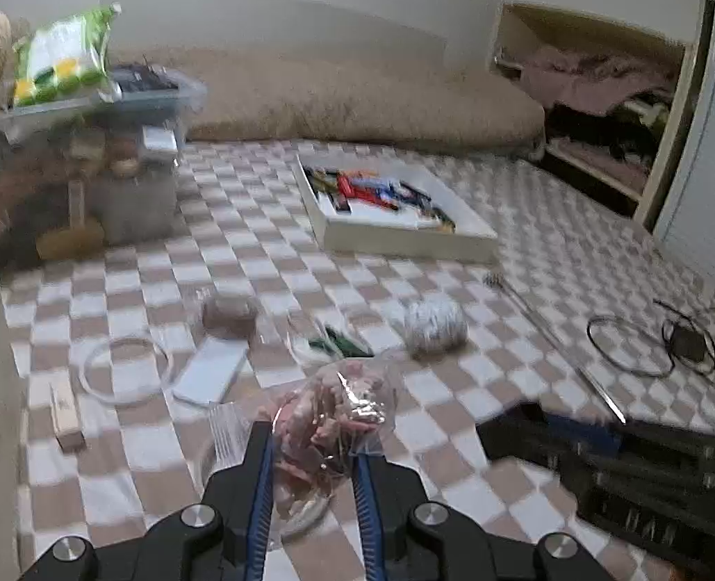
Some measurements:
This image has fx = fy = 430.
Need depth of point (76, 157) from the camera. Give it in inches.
About 15.0 inches.
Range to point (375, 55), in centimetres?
About 129.6 centimetres.
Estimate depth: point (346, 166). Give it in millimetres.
About 820 millimetres.
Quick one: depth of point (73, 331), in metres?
About 0.329 metres.
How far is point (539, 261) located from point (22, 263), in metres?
About 0.779 metres.
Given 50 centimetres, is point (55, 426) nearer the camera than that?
Yes.
